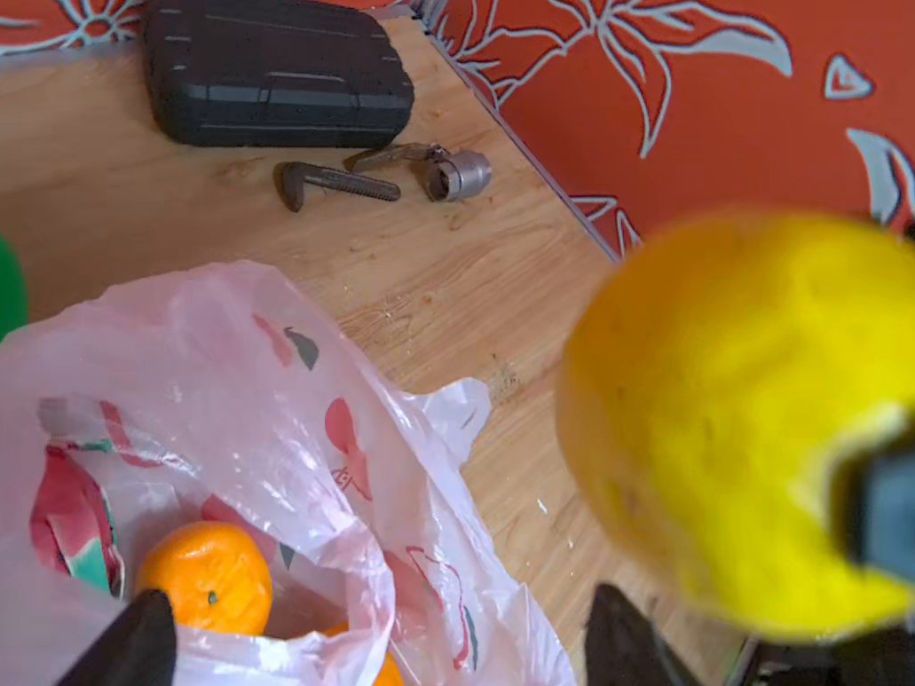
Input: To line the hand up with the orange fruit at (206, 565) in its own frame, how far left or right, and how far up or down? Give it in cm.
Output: 9.0 centimeters left; 18.8 centimeters down
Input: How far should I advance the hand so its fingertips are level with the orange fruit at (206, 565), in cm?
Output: 16.4 centimeters
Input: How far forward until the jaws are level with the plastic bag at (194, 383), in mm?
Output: 92 millimeters
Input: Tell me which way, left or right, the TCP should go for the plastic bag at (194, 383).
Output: left
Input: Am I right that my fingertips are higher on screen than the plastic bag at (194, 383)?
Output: no
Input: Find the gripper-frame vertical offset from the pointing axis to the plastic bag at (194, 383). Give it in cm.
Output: 2.3 centimeters down
